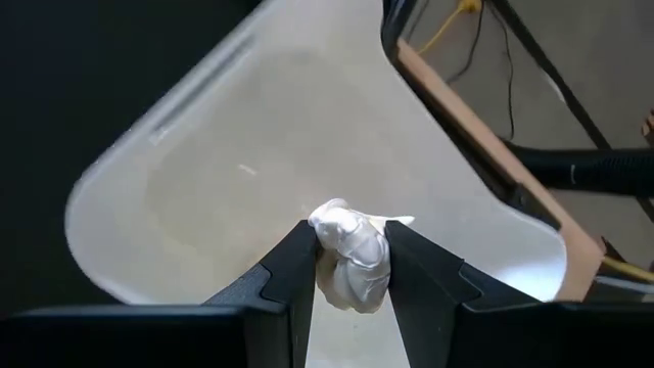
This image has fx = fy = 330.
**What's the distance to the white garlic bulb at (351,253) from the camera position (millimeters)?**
100 mm

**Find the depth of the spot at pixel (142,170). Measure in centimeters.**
16.6 cm

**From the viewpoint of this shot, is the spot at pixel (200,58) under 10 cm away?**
No

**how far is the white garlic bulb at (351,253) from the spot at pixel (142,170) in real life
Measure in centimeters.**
12.3 cm

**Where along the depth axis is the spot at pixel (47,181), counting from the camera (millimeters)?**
155 mm

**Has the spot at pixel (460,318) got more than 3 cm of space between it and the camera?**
Yes

